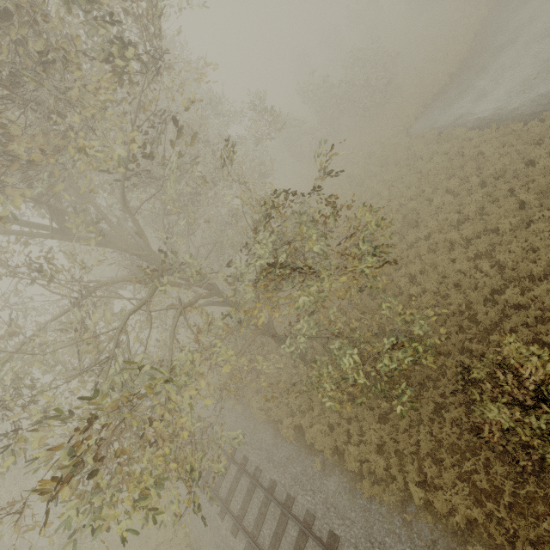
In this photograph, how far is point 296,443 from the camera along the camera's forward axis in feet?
39.1

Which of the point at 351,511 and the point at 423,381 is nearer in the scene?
the point at 351,511

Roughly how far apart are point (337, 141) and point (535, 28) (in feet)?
47.4

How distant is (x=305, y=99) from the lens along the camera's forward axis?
94.2 ft

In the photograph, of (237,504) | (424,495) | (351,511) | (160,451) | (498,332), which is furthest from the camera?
(237,504)

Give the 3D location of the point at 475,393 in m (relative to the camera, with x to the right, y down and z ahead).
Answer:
(5.14, 3.02, 7.04)

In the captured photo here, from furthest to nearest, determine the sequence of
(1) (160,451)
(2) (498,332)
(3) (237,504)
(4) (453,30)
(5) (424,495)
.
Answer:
(4) (453,30)
(3) (237,504)
(2) (498,332)
(5) (424,495)
(1) (160,451)

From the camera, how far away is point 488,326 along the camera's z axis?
31.4 ft

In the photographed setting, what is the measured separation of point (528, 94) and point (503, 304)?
43.9 feet

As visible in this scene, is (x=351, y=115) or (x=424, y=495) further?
(x=351, y=115)

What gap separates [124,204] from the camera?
786 cm

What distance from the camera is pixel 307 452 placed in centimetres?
1132

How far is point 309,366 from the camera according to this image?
1425 centimetres

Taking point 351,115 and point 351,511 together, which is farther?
point 351,115

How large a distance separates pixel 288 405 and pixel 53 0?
1500 cm

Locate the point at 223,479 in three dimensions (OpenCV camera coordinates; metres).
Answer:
(-2.47, 9.68, 13.04)

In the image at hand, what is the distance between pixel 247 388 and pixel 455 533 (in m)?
10.7

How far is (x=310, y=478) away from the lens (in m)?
10.5

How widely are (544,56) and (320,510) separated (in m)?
25.8

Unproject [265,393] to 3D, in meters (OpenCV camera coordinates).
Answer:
(-0.50, 6.59, 15.34)

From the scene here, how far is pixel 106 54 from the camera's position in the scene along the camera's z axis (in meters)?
4.57

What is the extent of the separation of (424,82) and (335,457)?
1083 inches

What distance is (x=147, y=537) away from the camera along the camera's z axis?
49.9 feet
